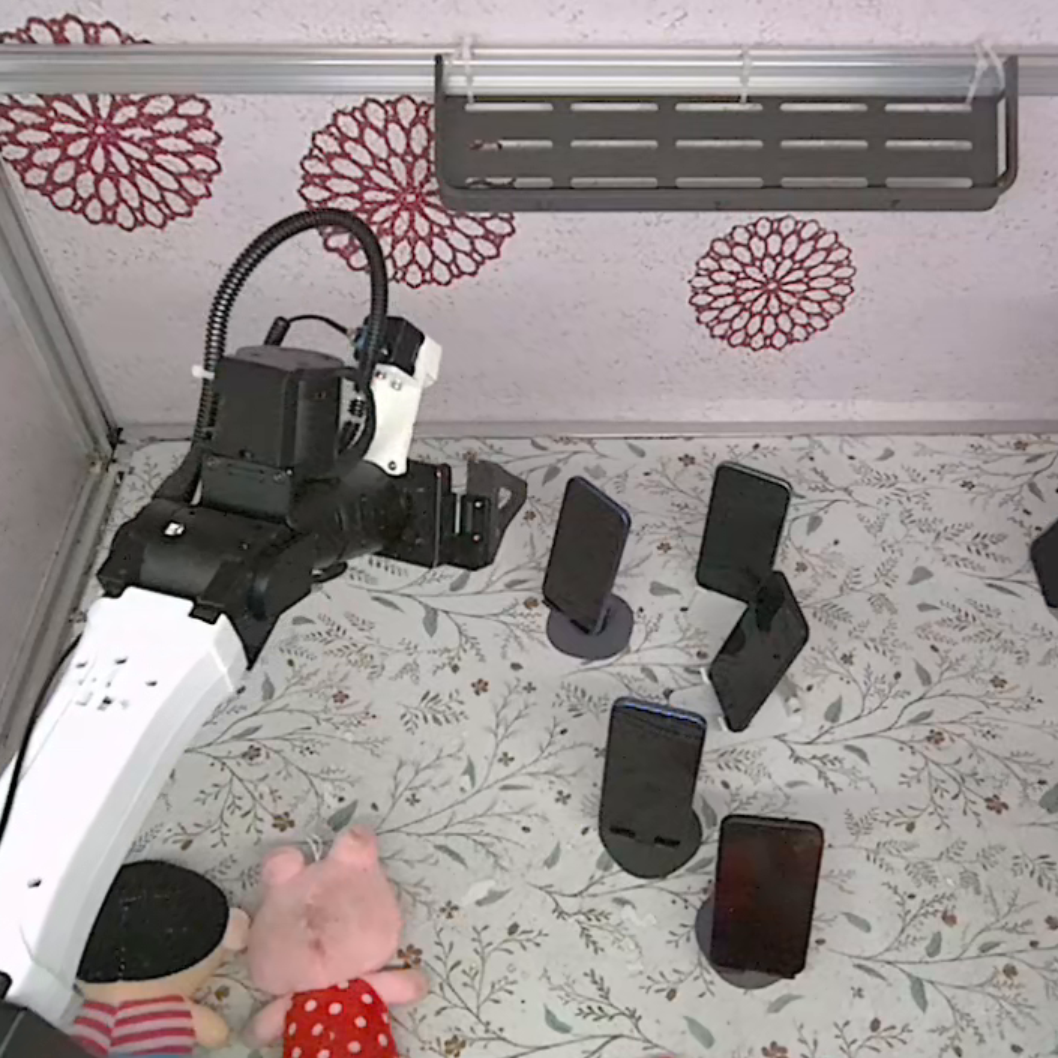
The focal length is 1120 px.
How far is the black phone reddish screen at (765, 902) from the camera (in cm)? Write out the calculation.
Actual size ~ 7.9 cm
Opposite edges: (711, 890), (819, 915)
Size in the image = sqrt((819 - 711)**2 + (915 - 890)**2) = 111 px
Distance from the camera = focal length * actual size / size in the image = 1120 * 7.9 / 111 = 79.7 cm
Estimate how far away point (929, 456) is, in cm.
122.6
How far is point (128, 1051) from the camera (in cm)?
76.2
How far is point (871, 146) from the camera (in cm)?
95.8
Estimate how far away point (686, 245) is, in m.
1.115
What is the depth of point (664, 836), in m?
0.886
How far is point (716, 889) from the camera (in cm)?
79.4
